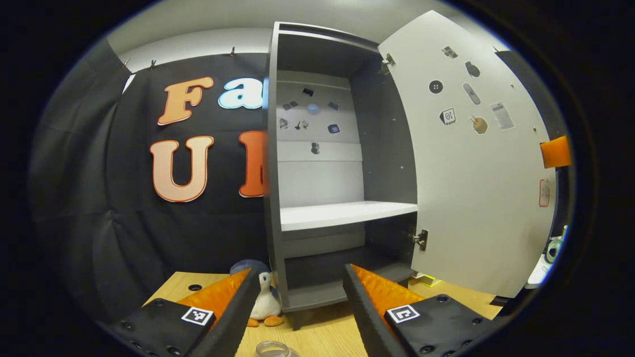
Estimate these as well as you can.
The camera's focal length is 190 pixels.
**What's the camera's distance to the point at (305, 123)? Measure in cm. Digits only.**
61.8

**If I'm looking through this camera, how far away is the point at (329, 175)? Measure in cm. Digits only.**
61.9

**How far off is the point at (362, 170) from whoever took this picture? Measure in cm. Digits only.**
66.4

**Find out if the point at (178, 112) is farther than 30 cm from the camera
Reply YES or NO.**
YES.

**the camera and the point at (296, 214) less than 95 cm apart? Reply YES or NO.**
YES.

